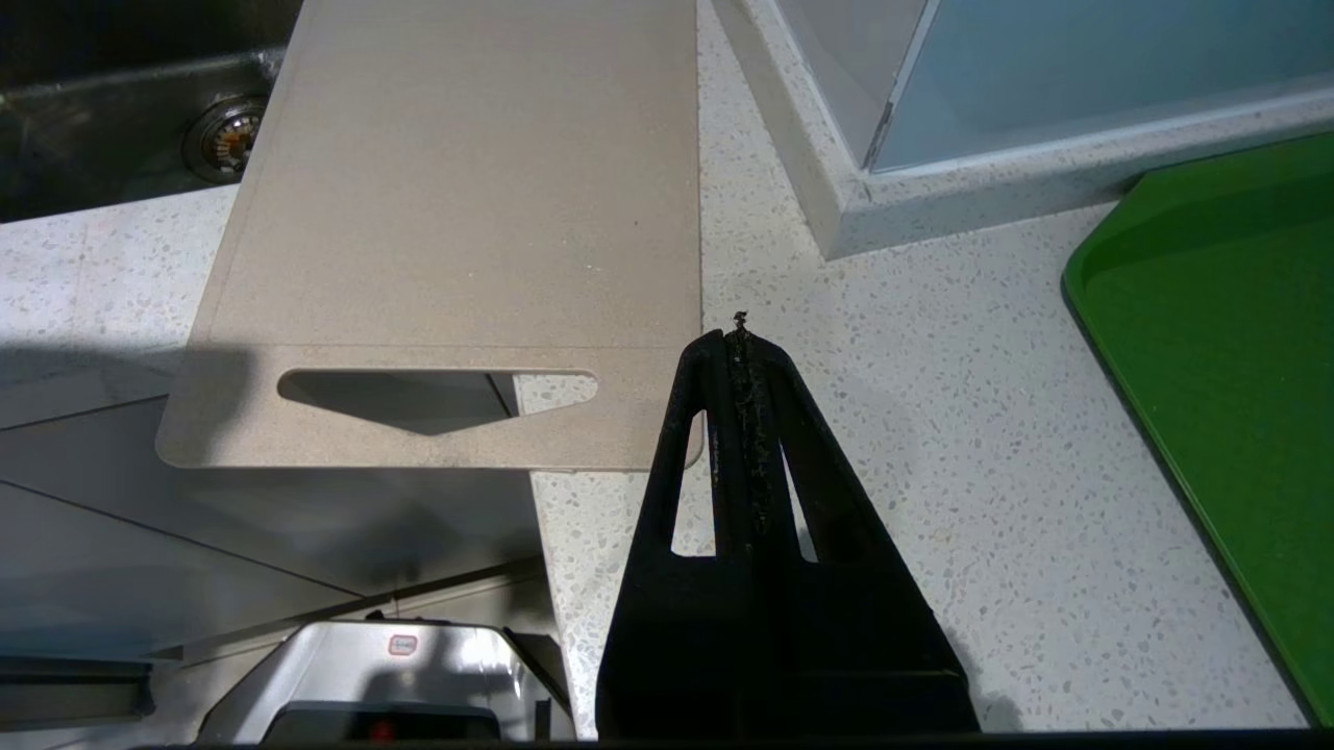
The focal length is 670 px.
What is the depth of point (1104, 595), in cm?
26.8
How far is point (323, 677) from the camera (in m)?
0.82
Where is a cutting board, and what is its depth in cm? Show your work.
Position in the image: (468, 209)
Opposite edges: (225, 232), (700, 236)
Span in the image = √((700 - 225)² + (236 - 232)²) = 475 px
Physical span ≈ 24.8 cm
Depth = focal length × physical span / span in the image = 670 × 24.8 / 475 = 35.0 cm
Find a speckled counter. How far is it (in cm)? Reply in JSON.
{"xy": [938, 418], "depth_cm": 30.1}
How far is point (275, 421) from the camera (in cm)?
30.6
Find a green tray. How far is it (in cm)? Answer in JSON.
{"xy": [1230, 343], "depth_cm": 33.1}
